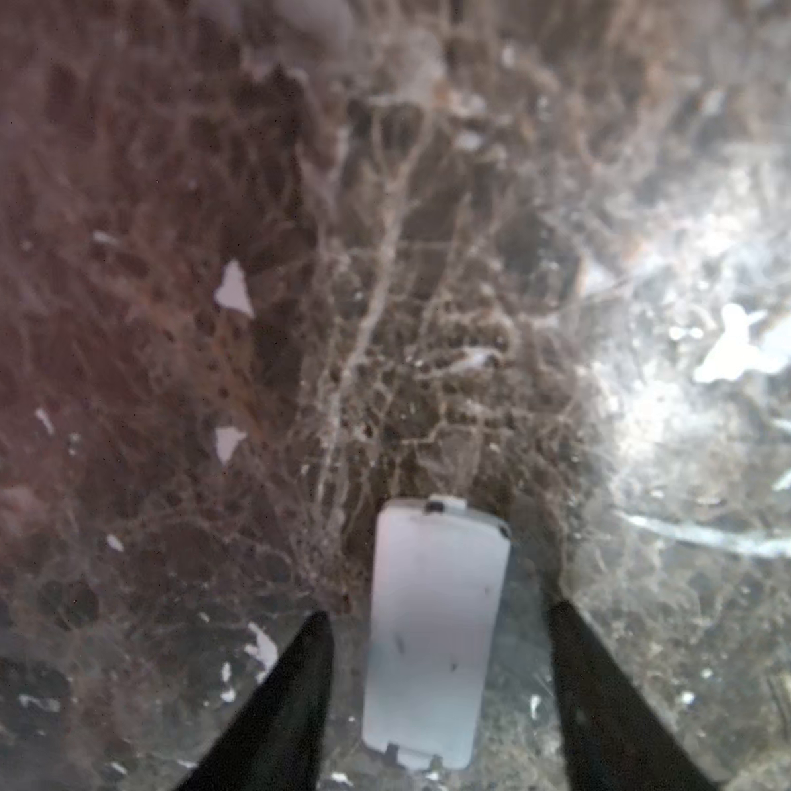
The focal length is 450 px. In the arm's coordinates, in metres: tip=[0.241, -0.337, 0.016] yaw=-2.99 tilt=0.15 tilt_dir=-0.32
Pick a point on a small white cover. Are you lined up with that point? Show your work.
Small white cover: pixel (437, 629)
Where the gripper would land: (435, 637)
Offset right in the image: about 0.001 m
Offset up in the image: about 0.008 m
Image right, in the arm's axes = (cos(yaw), sin(yaw)) = (cos(-2.99), sin(-2.99)) = (-0.989, -0.151)
Image up, in the arm's axes = (-sin(yaw), cos(yaw)) = (0.151, -0.989)
Move = offset right * image right + offset up * image up = 0.001 * (-0.989, -0.151) + 0.008 * (0.151, -0.989) = (0.000, -0.008) m
New position = tip + move = (0.241, -0.337) + (0.000, -0.008) = (0.241, -0.345) m
Length of the move = sqrt(0.000^2 + (-0.008)^2) = 0.008 m
Lined up (within 0.02 m)? 0.008 < 0.02, so yes
